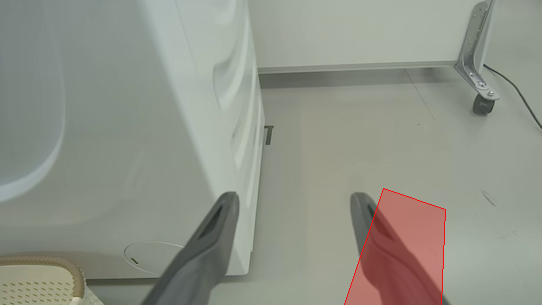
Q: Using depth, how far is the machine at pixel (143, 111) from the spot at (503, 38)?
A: Taking depth into account, the machine at pixel (143, 111) and the spot at (503, 38) are 132.6 centimetres apart.
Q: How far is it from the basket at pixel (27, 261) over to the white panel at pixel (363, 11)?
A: The actual distance between the basket at pixel (27, 261) and the white panel at pixel (363, 11) is close to 79.8 centimetres.
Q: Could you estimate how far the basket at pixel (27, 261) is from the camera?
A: Seen from the camera, the basket at pixel (27, 261) lies at a depth of 31.7 centimetres.
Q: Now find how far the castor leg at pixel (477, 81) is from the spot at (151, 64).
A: The actual distance between the spot at (151, 64) and the castor leg at pixel (477, 81) is close to 80.2 centimetres.
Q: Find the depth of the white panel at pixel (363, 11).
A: From the lens, the white panel at pixel (363, 11) is about 72.2 centimetres away.
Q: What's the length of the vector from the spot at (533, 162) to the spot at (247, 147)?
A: The segment joining the spot at (533, 162) and the spot at (247, 147) has a length of 58.6 centimetres.
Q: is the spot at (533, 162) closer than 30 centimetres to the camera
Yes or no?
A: no
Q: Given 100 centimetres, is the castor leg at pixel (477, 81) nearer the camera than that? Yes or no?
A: yes
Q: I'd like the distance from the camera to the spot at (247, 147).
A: The spot at (247, 147) sits 43.4 centimetres from the camera.
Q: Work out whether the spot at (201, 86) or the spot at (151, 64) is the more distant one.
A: Ranking the spot at (201, 86) and the spot at (151, 64) by depth, the farther comes out as the spot at (201, 86).
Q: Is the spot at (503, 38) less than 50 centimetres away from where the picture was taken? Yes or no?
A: no
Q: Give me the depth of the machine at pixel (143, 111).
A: The machine at pixel (143, 111) appears at a camera distance of 23.7 centimetres.
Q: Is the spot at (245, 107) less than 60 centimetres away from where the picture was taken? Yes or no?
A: yes
